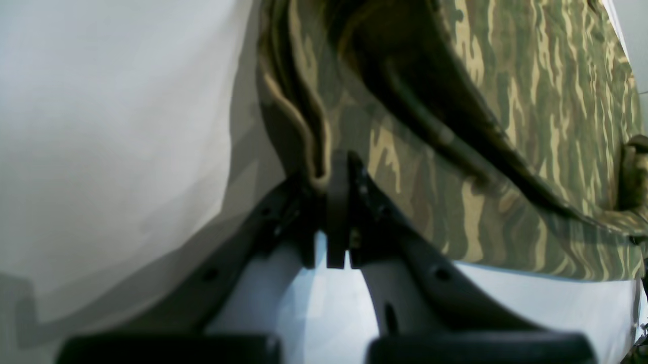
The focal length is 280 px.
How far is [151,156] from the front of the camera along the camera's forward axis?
0.10 metres

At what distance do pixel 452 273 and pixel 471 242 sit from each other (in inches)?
5.12

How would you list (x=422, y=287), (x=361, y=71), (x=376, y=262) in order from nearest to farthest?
(x=422, y=287), (x=376, y=262), (x=361, y=71)

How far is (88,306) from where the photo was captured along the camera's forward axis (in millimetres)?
83

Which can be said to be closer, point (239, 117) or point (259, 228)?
point (259, 228)

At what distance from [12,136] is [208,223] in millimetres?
60

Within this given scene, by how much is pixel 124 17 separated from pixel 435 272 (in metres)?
0.13

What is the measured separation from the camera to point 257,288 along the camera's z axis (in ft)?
0.24

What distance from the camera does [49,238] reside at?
80mm

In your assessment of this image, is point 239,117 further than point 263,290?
Yes

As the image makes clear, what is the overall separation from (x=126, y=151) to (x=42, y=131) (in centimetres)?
2.2

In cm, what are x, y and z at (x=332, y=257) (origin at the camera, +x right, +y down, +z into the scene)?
(0.1, 2.6, 10.0)

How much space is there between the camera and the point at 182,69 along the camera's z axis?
0.10m

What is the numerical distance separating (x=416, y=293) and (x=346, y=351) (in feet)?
0.29

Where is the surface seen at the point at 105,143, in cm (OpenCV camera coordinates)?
(-7.3, -1.3, 8.9)

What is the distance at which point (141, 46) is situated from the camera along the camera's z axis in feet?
0.31

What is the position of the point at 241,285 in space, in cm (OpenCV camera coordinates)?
(-2.0, 2.3, 6.3)

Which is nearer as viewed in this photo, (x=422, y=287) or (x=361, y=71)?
(x=422, y=287)

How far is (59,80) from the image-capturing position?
0.08 metres

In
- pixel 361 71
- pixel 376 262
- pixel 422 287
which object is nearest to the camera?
pixel 422 287

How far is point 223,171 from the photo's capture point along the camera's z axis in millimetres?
106

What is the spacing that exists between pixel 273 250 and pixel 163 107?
67mm

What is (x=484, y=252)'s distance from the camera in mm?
183
